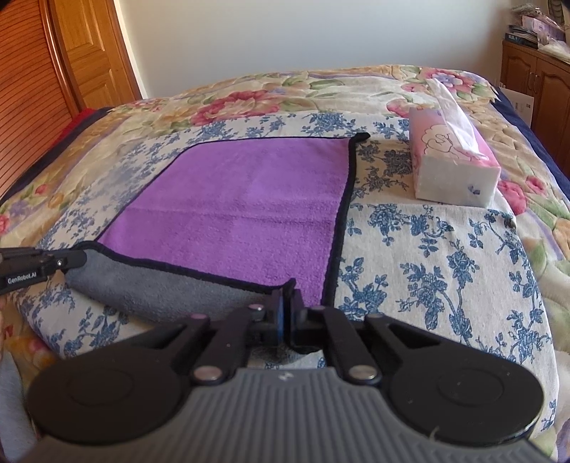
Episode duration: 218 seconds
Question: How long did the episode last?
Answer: The episode lasted 218 seconds.

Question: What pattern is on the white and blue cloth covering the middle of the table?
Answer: It has a blue floral pattern on a white background.

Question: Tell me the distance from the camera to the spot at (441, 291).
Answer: 15.7cm

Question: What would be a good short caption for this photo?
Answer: Purple cloth on a floral-covered table

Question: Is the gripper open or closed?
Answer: Closed

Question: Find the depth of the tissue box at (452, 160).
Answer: 18.9cm

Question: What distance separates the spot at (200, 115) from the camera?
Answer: 58.6cm

